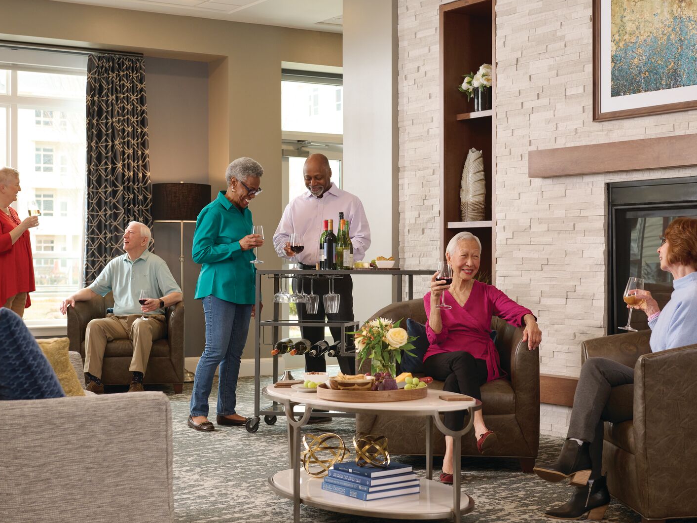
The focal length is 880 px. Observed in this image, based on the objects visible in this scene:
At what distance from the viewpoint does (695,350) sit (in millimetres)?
3068

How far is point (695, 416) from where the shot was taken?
3074mm

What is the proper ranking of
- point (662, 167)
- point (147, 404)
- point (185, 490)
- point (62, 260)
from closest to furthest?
point (147, 404) < point (185, 490) < point (662, 167) < point (62, 260)

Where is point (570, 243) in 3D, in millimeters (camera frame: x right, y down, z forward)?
(1281, -104, 5045)

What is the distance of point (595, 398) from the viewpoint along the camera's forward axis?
3.27 metres

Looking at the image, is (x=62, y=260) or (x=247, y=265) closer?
(x=247, y=265)

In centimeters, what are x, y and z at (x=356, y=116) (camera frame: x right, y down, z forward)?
(6, -107, 648)

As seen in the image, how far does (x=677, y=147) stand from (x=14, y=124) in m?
5.49

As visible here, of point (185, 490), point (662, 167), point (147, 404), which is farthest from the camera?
point (662, 167)

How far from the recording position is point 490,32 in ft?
20.0

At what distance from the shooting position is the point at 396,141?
6.20 m

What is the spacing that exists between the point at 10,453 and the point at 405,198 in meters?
4.35

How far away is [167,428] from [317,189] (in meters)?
3.30

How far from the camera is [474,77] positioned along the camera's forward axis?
19.0 ft

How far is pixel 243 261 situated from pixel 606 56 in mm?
2368

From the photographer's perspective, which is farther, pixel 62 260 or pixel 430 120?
pixel 62 260

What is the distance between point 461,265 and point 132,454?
2.31 m

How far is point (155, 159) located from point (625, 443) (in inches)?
226

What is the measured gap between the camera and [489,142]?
6052 mm

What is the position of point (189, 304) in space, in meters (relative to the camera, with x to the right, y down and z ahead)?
(-1.47, 0.39, 8.18)

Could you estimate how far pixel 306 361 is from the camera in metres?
5.34

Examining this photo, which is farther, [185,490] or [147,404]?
[185,490]

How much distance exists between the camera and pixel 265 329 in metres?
8.23
